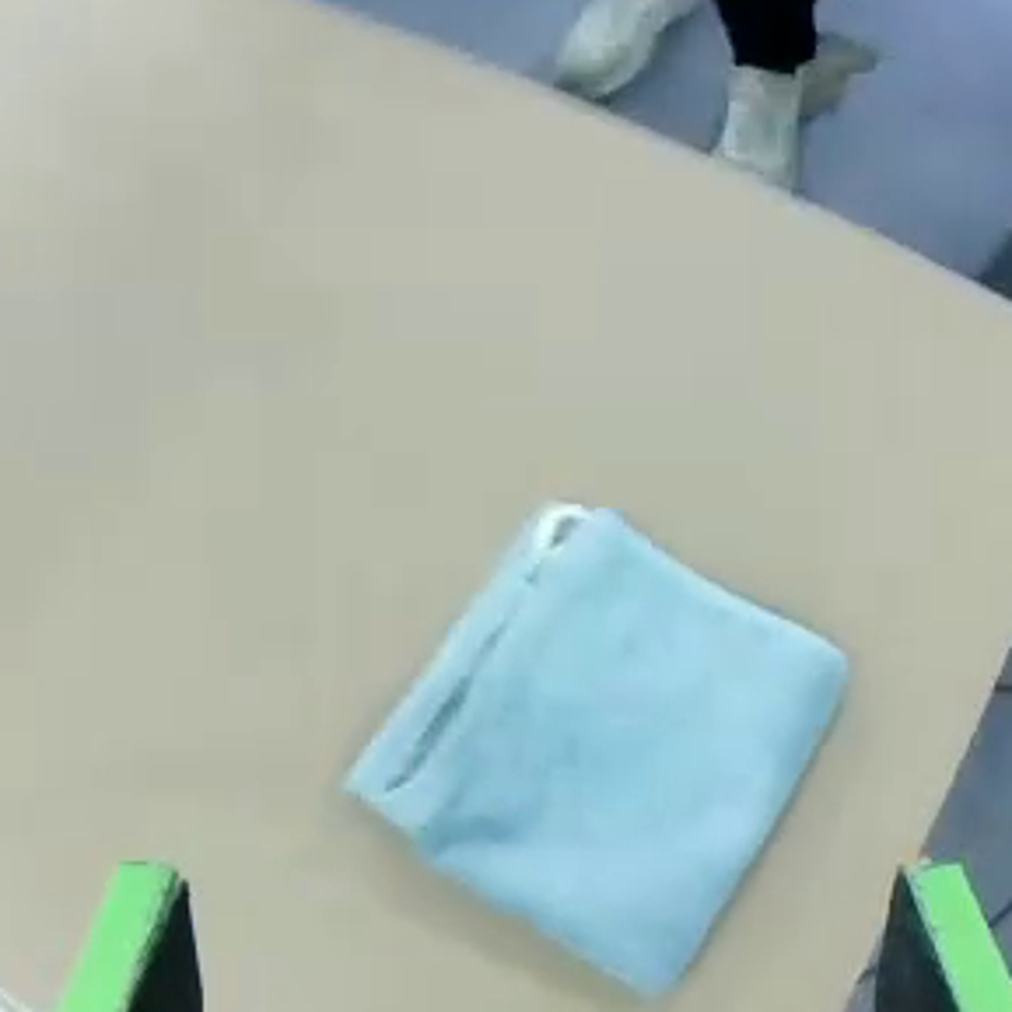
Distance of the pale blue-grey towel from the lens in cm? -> 59.1
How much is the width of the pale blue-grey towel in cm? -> 18.3
